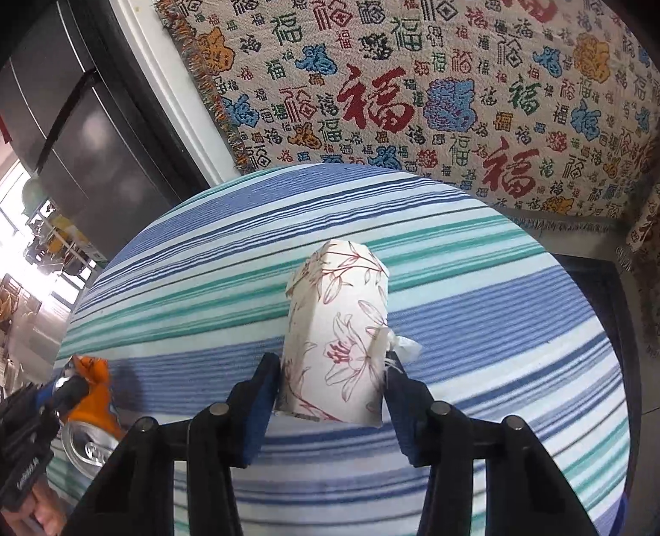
### What's the distance to the spot at (444, 301) from the camera position? (Unit: cm) Answer in a sentence.
I'd estimate 16.5 centimeters.

### Checking: how far is the spot at (423, 345) from my camera right now? (Unit: cm) Tell me briefly.
15.1 centimeters from the camera.

### Let me know the depth of the spot at (416, 333). (Unit: cm) Answer in a sentence.
I'd estimate 15.7 centimeters.

### Please verify whether the lens is less than 30 centimeters from the spot at (280, 423). Write 1 for yes and 0 for no.
1

### Tell me: the spot at (343, 162) or the spot at (420, 243), which is nearer the camera? Answer in a sentence.
I'd say the spot at (420, 243).

